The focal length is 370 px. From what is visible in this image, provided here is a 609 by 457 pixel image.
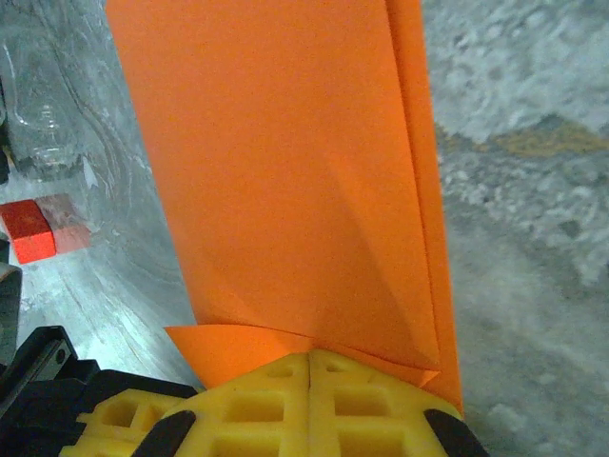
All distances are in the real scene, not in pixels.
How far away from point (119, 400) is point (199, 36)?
0.123m

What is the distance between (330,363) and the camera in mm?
83

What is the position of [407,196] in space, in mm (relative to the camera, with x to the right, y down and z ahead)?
(17, -5, 62)

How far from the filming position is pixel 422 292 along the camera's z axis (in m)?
0.065

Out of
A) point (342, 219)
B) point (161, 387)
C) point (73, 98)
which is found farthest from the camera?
point (73, 98)

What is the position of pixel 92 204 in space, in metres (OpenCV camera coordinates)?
(-0.122, -0.014, 0.211)

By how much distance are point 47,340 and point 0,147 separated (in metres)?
0.337

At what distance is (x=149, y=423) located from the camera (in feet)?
0.427

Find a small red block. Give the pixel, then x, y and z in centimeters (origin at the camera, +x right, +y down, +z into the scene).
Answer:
[28, 231], at (-24.8, 0.3, 32.8)

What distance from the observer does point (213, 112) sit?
0.321ft

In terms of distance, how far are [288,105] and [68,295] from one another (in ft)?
1.252

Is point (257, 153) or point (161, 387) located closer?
point (257, 153)

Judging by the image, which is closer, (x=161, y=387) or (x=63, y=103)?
(x=161, y=387)

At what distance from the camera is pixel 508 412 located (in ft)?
0.198

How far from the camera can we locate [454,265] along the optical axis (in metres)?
0.060

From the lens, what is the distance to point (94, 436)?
119mm

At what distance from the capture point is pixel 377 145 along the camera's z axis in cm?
6.4

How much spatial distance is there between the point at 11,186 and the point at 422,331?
56.1 centimetres
